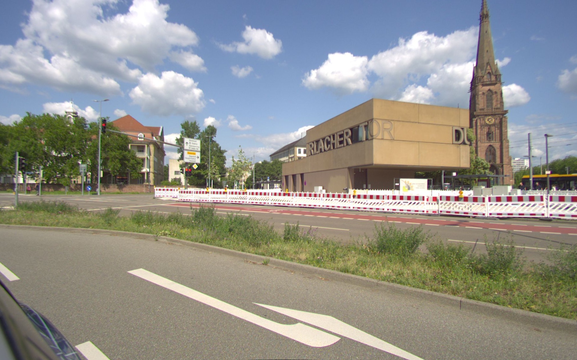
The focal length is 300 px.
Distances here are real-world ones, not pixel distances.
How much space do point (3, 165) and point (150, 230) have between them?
83990 mm

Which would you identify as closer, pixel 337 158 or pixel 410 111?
pixel 410 111

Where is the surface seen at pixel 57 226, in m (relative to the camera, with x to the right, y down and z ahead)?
(-7.53, 1.52, 9.95)

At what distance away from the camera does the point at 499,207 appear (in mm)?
20320

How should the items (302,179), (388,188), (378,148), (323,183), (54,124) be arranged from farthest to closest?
(54,124), (302,179), (323,183), (388,188), (378,148)

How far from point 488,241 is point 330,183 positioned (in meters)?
19.7

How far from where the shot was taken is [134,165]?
7940 centimetres

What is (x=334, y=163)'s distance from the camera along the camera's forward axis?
89.3ft

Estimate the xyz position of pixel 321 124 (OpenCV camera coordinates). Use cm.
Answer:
(373, -530, 2980)

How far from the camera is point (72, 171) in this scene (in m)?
71.3

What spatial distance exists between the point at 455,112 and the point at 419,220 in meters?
14.9

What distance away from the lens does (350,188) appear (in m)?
24.8

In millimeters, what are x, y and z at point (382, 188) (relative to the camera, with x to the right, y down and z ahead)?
(8444, 816, 25721)

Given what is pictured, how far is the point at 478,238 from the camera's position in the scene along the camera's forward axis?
8592 mm

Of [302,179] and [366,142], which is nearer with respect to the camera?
[366,142]

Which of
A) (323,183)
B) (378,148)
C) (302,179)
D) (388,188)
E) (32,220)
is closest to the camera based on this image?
(32,220)

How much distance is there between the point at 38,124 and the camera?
71.6 m

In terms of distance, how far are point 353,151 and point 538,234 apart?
1537 cm

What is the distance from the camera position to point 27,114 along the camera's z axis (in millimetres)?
71413

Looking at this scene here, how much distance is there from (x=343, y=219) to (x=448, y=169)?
1594cm

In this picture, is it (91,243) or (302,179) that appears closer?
(91,243)

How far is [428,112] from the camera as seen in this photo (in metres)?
23.0

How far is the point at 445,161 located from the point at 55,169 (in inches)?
3328
